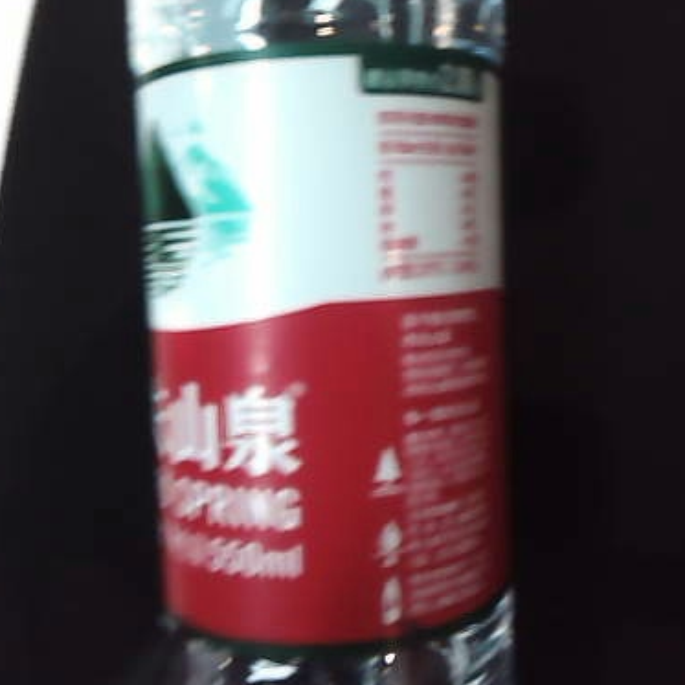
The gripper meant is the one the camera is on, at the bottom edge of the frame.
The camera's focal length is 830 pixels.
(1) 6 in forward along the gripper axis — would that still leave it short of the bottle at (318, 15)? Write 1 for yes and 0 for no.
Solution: 0
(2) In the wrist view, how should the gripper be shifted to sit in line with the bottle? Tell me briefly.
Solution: Go 0.0 in right and 2.3 in up.
